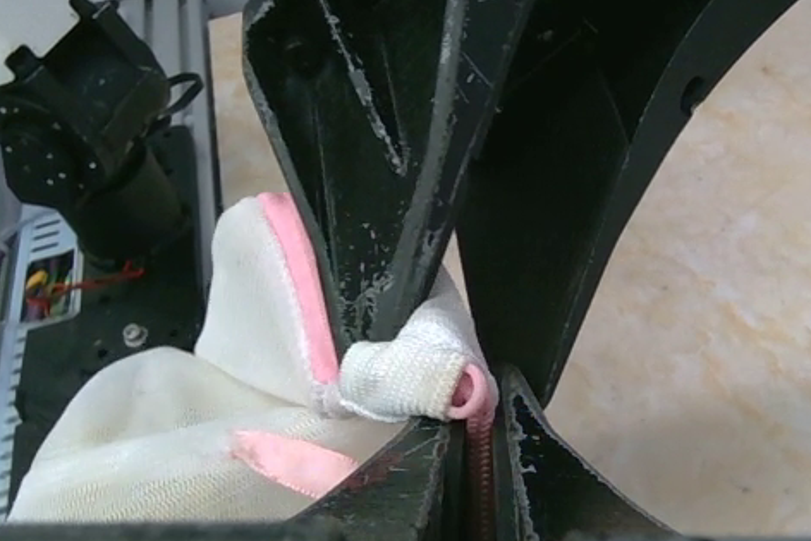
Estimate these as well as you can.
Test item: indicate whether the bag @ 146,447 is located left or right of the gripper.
left

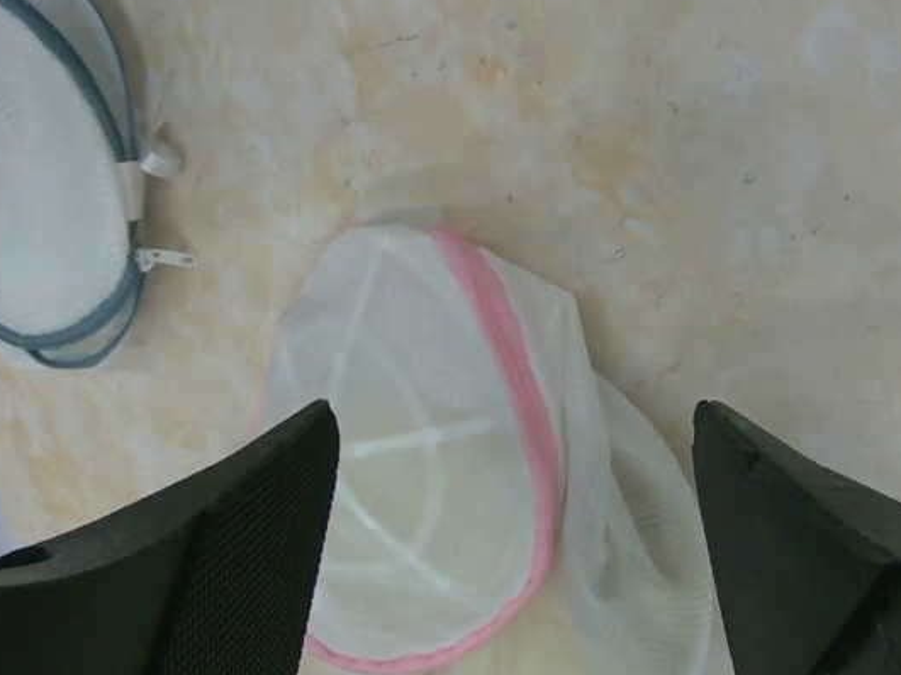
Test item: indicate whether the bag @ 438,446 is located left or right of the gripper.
left

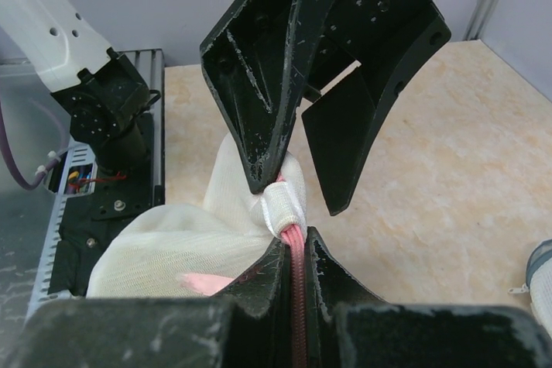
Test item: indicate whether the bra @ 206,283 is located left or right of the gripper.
left

